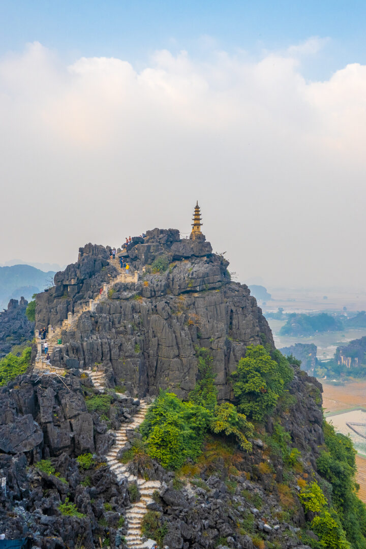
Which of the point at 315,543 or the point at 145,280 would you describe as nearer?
the point at 315,543

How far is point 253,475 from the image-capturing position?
33.8 m

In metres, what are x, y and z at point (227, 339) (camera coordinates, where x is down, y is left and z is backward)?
(7.60, -5.27, -45.09)

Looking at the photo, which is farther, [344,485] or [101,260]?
[101,260]

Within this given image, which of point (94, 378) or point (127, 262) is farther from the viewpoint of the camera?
point (127, 262)

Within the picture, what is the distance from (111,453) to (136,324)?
16.9 m

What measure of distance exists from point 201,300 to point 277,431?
16.6m

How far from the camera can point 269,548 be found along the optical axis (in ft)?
79.2

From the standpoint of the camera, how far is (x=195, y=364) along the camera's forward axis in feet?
137

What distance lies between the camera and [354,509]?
39.6 metres

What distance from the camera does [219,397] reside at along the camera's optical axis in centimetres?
4147

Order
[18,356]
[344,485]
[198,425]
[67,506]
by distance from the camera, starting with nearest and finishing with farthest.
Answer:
[67,506] < [198,425] < [344,485] < [18,356]

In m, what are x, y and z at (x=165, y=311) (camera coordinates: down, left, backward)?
(4.17, 1.92, -43.47)

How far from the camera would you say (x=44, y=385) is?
29000 mm

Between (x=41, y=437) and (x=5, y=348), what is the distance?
4257 centimetres

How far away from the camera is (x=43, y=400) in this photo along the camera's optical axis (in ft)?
89.5

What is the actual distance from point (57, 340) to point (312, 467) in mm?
30266

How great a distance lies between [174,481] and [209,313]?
22036 millimetres

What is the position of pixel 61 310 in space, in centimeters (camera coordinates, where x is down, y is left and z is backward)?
(463, 1565, -4966)

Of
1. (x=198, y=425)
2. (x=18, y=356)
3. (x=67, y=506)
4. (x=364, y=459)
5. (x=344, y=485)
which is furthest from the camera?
(x=364, y=459)

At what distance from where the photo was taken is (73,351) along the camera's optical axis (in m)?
38.0

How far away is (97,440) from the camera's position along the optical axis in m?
27.7

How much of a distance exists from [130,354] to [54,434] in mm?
14761
